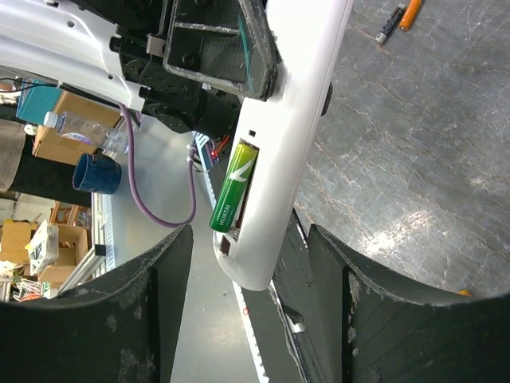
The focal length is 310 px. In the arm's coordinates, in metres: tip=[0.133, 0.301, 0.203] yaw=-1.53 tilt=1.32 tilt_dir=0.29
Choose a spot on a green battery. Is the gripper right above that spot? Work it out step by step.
Green battery: at (245, 155)
Spot straight below the gripper: (248, 230)
Gap right in the image ≈ 0.012 m
Gap up in the image ≈ 0.030 m
Image right, in the arm's axes = (cos(yaw), sin(yaw)) = (cos(-1.53), sin(-1.53)) = (0.041, -0.999)
Image up, in the arm's axes = (-sin(yaw), cos(yaw)) = (0.999, 0.041)
Move = gap right × image right + gap up × image up = 0.012 × (0.041, -0.999) + 0.030 × (0.999, 0.041) = (0.030, -0.011) m
New position = tip + move = (0.133, 0.301) + (0.030, -0.011) = (0.163, 0.290) m
Distance to move = √(0.030² + (-0.011)²) = 0.032 m
Lined up (within 0.02 m)? 0.032 ≥ 0.02, so no
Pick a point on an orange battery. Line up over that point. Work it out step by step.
Orange battery: at (411, 15)
Spot straight below the gripper: (248, 230)
Gap right in the image ≈ 0.059 m
Gap up in the image ≈ 0.243 m
Image right, in the arm's axes = (cos(yaw), sin(yaw)) = (cos(-1.53), sin(-1.53)) = (0.041, -0.999)
Image up, in the arm's axes = (-sin(yaw), cos(yaw)) = (0.999, 0.041)
Move = gap right × image right + gap up × image up = 0.059 × (0.041, -0.999) + 0.243 × (0.999, 0.041) = (0.245, -0.049) m
New position = tip + move = (0.133, 0.301) + (0.245, -0.049) = (0.378, 0.252) m
Distance to move = √(0.245² + (-0.049)²) = 0.250 m
Already lined up (within 0.02 m)? 0.250 ≥ 0.02, so no
